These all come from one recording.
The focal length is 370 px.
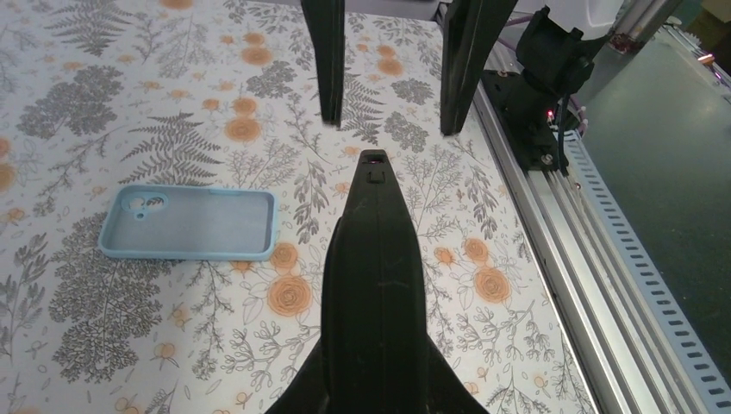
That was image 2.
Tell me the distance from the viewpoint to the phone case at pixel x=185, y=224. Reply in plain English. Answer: The phone case at pixel x=185, y=224 sits about 35.8 centimeters away.
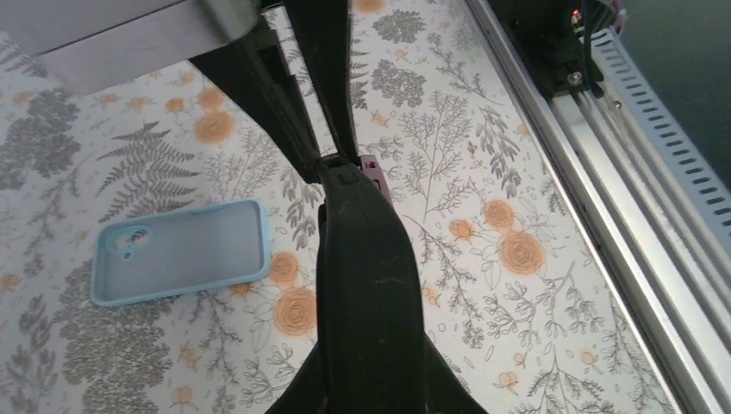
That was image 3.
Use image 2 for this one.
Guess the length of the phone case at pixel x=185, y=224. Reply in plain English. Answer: Around 15.5 centimeters long.
